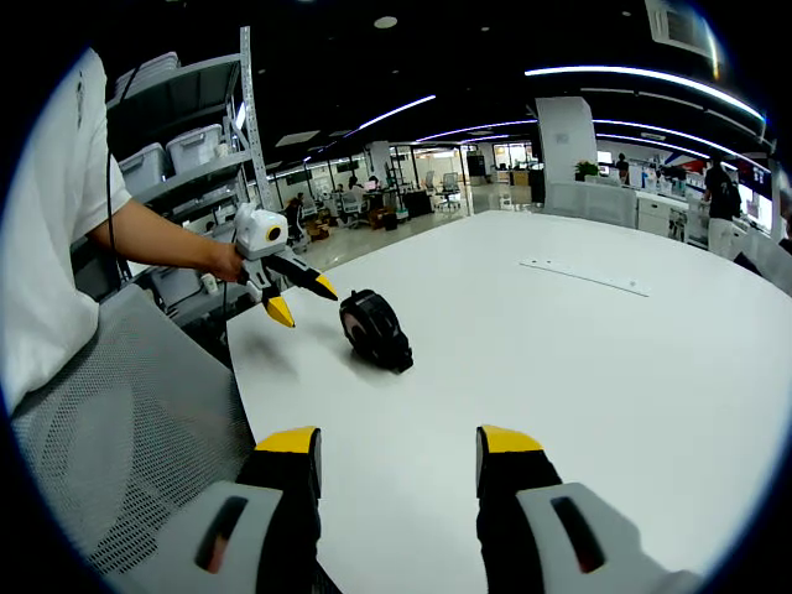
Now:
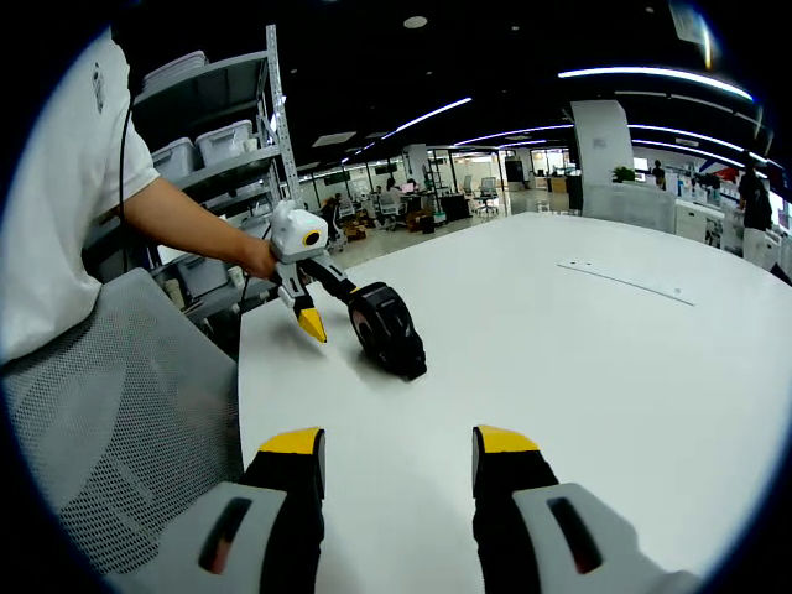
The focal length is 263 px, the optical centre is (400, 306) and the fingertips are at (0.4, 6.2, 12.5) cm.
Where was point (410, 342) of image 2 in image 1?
[397, 340]
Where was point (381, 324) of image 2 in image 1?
[374, 327]
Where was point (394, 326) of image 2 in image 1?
[384, 327]
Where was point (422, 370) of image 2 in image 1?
[409, 364]
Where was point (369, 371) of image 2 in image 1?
[361, 368]
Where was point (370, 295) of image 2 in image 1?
[362, 302]
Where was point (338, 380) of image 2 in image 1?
[334, 378]
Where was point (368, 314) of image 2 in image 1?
[361, 319]
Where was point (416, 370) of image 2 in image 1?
[405, 364]
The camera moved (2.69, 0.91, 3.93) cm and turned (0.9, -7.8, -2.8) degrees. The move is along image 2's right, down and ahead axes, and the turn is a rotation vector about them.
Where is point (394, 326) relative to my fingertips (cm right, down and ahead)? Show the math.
Same point in image 1: (384, 327)
Lens distortion: small
Corrected for the turn = (384, 327) rotated by (-0.9, 7.8, 2.8) degrees = (419, 331)
Disparity in x = 419 − 394 = 25 px
Pixels from centre = 419 − 400 = 19 px
Depth = (focal length × move right − pixels from centre × move ahead) / disparity = (263 × 2.69 − 19 × 3.93) / 25 = (707.47 − 74.67) / 25 = 632.8 / 25 = 25.3 cm
Right of the camera = (x − centre x) × depth / focal length = (394 − 400) × 25.3 / 263 = -0.6 cm
Down from the camera = (y − centre y) × depth / focal length = (326 − 306) × 25.3 / 263 = 1.9 cm
Offset = (right, down, depth) − fingertips = (-0.6, 1.9, 25.3) − (0.4, 6.2, 12.5) = (-1.0, -4.3, 12.8) cm
Between the fingers? no
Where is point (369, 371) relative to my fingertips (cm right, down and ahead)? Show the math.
Same point in image 1: (361, 368)
Lens distortion: small
Corrected for the turn = (361, 368) rotated by (-0.9, 7.8, 2.8) degrees = (394, 371)
Disparity in x = 394 − 369 = 25 px
Pixels from centre = 394 − 400 = -6 px
Depth = (focal length × move right − pixels from centre × move ahead) / disparity = (263 × 2.69 − (-6) × 3.93) / 25 = (707.47 − (-23.58)) / 25 = 731.05 / 25 = 29.2 cm
Right of the camera ≈ -3.5 cm
Down from the camera ≈ 7.5 cm
Offset = (right, down, depth) − fingertips = (-3.5, 7.5, 29.2) − (0.4, 6.2, 12.5) = (-3.9, 1.3, 16.7) cm
Between the fingers? no
